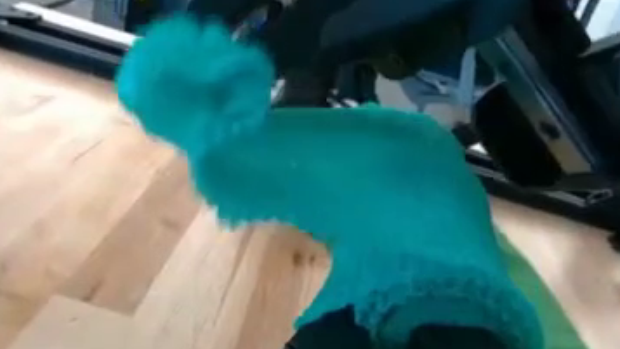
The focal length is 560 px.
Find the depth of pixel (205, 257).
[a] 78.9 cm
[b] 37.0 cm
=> [b] 37.0 cm
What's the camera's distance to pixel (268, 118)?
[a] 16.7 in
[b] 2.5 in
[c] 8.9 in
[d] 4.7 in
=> [d] 4.7 in
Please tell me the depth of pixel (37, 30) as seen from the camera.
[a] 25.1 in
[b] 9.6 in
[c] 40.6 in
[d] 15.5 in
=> [a] 25.1 in
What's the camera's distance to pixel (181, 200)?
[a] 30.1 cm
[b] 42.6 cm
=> [b] 42.6 cm
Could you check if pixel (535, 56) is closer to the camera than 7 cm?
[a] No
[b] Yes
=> [a] No
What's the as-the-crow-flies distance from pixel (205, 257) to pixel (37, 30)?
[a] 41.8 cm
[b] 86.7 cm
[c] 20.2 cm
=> [a] 41.8 cm
